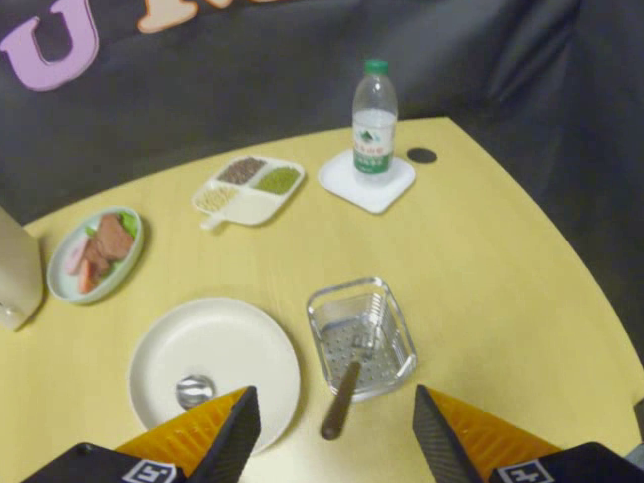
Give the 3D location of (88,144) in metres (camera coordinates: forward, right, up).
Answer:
(0.620, -0.577, 0.292)

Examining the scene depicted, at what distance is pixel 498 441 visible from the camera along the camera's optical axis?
0.248 ft

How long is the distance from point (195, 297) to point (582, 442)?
538 millimetres

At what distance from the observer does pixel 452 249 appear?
0.42 metres

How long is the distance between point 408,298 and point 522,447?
31.4 cm

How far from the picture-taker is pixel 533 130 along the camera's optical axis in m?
0.71

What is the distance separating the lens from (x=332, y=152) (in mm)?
628

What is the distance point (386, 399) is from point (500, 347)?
0.489ft

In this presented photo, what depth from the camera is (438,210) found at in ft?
1.59

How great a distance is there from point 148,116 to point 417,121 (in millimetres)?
620

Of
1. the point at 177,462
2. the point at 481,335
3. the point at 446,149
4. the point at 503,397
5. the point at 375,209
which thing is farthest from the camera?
the point at 446,149

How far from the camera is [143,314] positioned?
1.330 feet

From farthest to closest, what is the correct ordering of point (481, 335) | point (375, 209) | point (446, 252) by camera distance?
point (375, 209) > point (446, 252) > point (481, 335)

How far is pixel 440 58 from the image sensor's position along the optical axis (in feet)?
1.95

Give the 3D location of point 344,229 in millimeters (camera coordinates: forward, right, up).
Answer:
(473, 33, 21)

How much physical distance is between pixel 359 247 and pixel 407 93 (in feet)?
1.63

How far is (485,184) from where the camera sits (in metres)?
0.52

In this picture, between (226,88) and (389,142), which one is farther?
(226,88)

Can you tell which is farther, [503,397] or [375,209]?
[375,209]

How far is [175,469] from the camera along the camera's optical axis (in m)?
0.06

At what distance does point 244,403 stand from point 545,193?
98.1 centimetres

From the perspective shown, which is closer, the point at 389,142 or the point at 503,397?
the point at 503,397

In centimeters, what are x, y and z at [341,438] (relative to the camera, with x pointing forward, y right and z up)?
(26.9, 1.6, -22.4)
